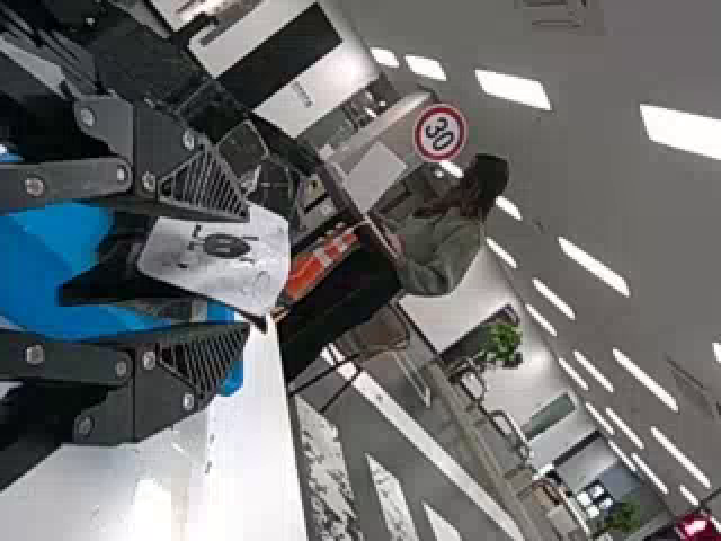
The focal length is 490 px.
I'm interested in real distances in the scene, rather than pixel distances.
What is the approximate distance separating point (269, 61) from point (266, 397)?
684.5cm

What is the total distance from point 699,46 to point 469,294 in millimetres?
5616

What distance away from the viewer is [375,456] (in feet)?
10.946

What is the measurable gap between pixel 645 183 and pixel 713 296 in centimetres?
103.2

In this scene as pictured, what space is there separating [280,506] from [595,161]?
12.897 feet

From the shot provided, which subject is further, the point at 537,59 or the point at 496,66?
the point at 496,66

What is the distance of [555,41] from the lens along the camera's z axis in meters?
3.225

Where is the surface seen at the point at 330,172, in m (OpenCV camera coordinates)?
(-0.125, -0.420, 2.113)

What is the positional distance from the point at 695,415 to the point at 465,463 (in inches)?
100.35

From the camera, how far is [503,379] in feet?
24.934

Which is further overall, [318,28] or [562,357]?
[562,357]

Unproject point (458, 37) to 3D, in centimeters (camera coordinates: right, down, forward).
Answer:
(92.3, -218.6, 449.1)

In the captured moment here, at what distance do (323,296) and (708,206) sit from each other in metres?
2.543

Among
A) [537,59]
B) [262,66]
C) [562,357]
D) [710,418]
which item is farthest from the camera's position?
[562,357]

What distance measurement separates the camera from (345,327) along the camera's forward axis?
2073 mm

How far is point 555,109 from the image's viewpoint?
3.798 m

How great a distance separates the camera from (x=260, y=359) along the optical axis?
2.355 ft

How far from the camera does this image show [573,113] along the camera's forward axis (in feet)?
11.817

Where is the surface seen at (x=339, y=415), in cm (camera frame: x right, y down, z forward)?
(-13.3, 96.2, 326.0)

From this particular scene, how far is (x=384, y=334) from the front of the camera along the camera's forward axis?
2844 millimetres

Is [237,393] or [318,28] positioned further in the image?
[318,28]

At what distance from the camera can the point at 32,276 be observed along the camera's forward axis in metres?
0.349

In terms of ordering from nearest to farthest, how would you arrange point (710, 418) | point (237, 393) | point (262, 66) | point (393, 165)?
point (237, 393) < point (393, 165) < point (710, 418) < point (262, 66)
